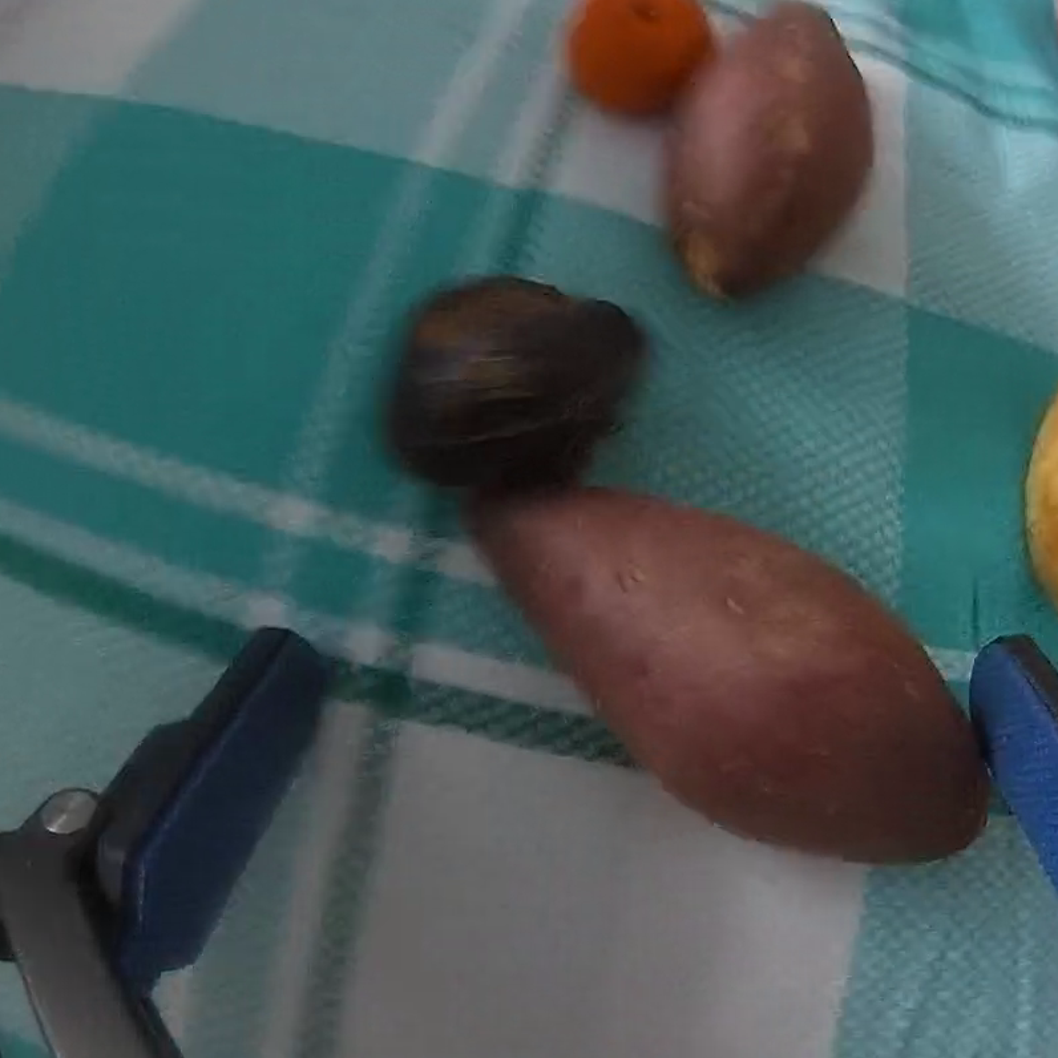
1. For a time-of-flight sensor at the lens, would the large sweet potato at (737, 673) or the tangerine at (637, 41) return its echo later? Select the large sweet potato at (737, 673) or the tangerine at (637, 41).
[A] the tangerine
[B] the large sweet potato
A
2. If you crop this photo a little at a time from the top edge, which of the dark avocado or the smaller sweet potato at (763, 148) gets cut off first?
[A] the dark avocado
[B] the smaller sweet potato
B
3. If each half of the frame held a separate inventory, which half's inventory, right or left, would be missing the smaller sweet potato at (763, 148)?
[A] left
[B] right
A
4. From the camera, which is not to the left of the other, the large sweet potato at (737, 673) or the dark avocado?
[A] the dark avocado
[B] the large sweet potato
B
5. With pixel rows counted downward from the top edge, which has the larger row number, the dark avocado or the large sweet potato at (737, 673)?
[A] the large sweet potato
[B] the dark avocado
A
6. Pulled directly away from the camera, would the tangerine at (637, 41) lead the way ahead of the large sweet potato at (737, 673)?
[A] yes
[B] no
A
